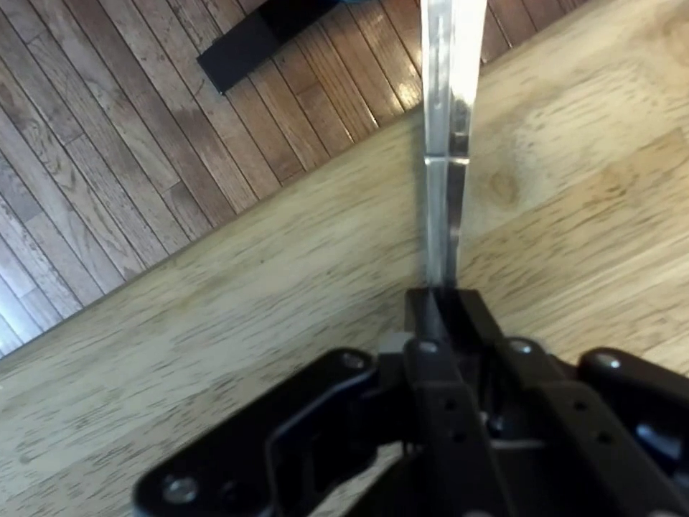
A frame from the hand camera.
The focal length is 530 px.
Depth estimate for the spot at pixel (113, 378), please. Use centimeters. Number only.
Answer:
19.2
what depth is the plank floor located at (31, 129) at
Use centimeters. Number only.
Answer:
107.7
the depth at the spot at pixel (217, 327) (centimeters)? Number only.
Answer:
18.5
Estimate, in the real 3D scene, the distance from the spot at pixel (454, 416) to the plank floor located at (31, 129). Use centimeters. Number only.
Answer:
121.5
